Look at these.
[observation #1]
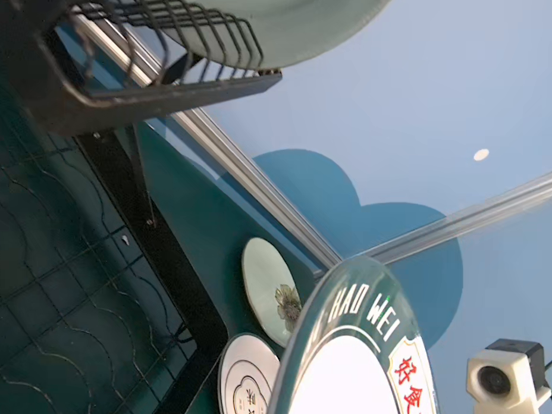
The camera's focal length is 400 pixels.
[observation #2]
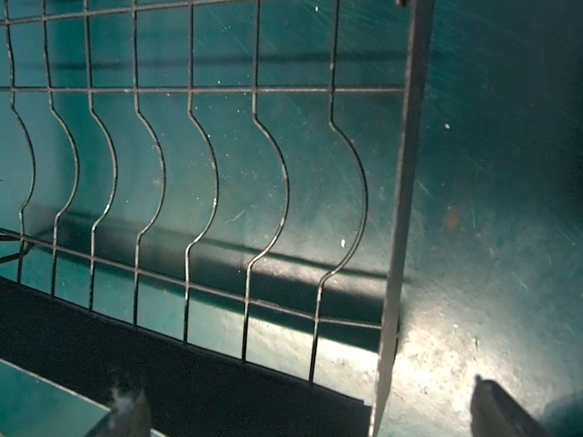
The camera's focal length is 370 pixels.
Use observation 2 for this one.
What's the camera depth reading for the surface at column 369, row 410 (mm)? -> 180 mm.
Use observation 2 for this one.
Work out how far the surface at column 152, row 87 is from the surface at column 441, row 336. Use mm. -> 193 mm.
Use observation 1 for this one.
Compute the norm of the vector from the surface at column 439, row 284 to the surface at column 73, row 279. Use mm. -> 784 mm.
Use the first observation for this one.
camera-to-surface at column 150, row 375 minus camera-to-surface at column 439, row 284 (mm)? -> -511 mm.
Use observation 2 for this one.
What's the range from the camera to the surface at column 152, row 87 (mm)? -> 211 mm.
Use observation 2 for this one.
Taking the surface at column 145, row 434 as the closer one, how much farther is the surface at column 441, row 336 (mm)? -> 68 mm.
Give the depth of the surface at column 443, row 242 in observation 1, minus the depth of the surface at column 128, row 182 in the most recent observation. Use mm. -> 713 mm.
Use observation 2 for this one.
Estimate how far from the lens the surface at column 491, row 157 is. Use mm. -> 150 mm.
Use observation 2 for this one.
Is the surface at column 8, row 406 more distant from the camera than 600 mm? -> No.
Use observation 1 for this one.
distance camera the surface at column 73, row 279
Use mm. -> 367 mm.
